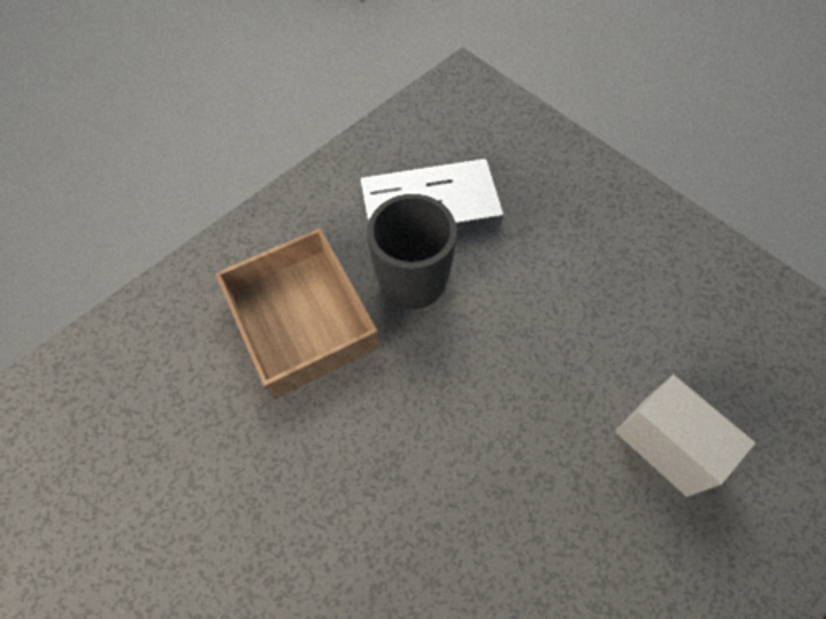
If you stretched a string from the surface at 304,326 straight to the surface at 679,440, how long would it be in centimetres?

29.6

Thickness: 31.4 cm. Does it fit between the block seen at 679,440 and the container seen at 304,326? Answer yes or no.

No

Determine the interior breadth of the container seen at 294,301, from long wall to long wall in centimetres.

8.8

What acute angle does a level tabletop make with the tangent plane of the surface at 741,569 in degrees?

0

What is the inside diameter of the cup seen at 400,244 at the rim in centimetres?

5.9

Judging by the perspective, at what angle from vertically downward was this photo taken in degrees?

26

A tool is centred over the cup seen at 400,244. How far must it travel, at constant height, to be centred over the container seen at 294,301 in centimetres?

10.2

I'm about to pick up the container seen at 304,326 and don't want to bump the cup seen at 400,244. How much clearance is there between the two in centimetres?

2.1

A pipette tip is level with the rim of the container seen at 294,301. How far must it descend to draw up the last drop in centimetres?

3.1

